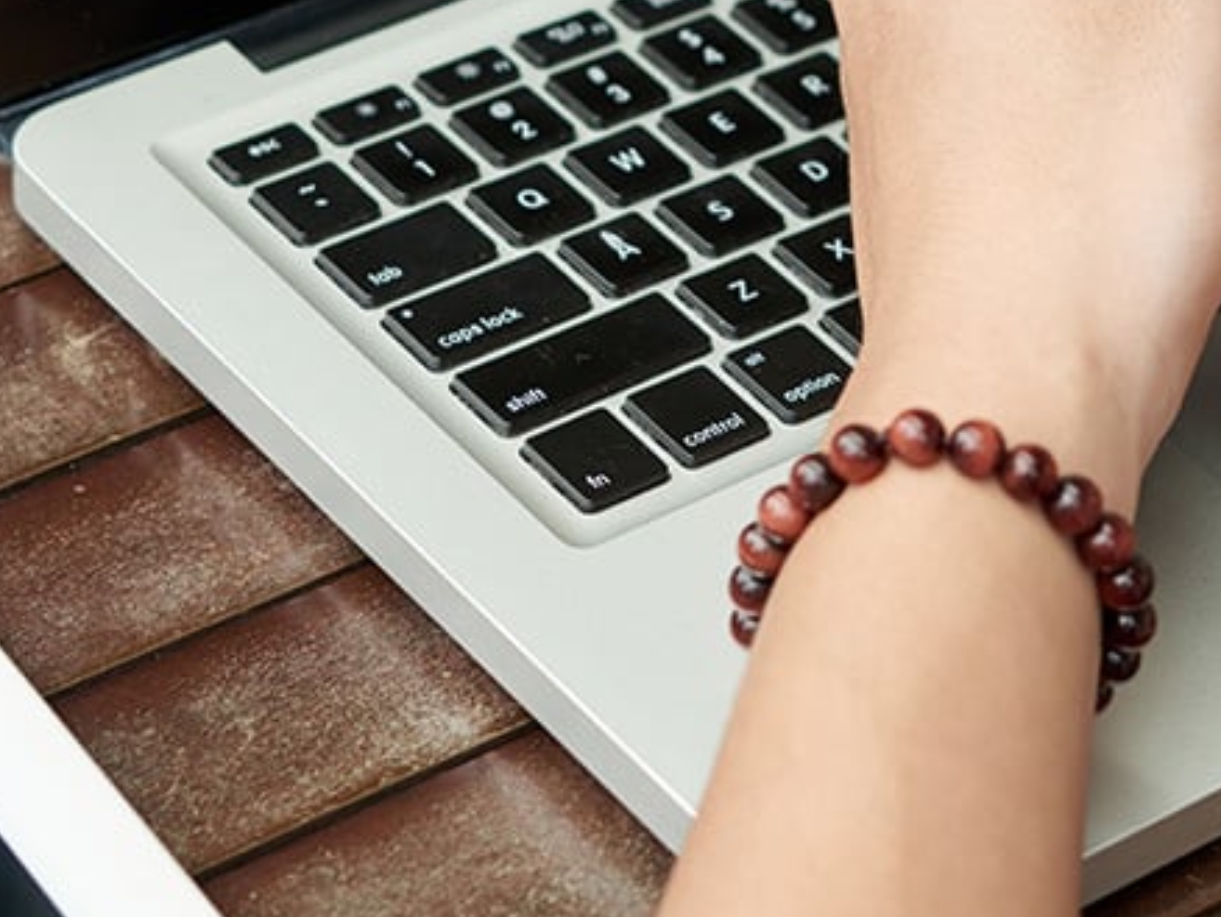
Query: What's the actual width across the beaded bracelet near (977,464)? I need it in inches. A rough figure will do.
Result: It's about 2 inches across.
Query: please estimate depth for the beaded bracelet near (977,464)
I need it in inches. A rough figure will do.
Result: Looks like 28 inches.
